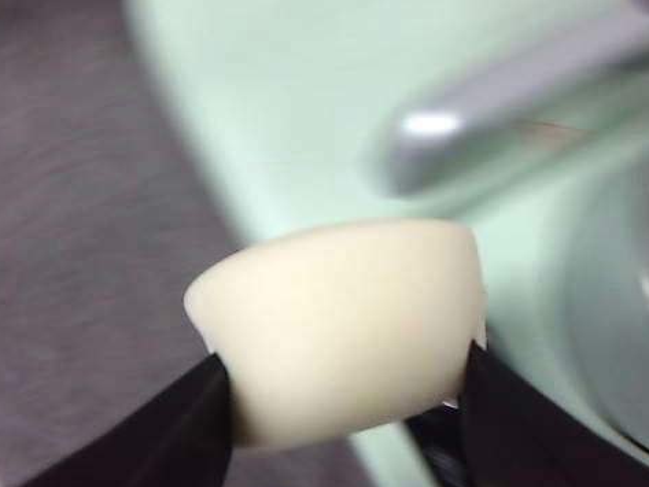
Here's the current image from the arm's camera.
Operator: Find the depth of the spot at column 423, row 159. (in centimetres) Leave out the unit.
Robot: 21.7
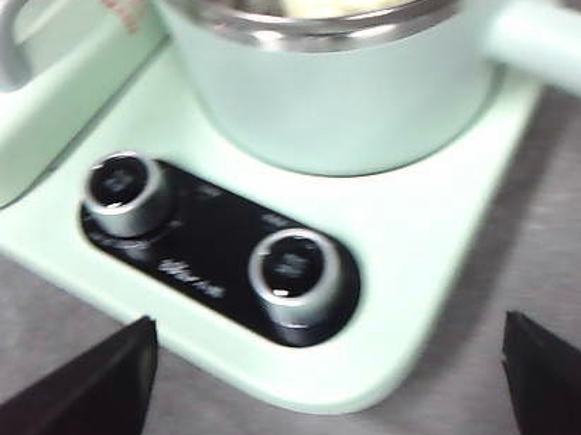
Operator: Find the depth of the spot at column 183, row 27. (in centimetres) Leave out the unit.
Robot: 23.8
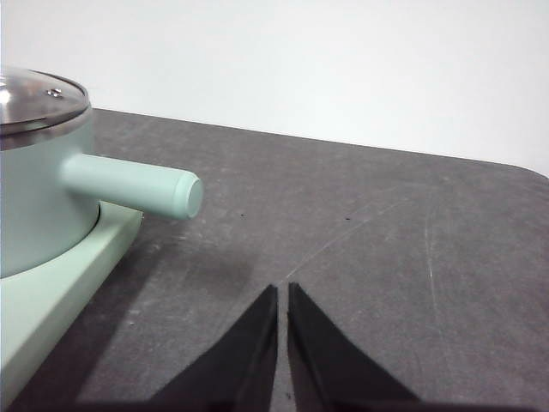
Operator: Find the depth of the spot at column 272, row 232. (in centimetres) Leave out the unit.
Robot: 42.5
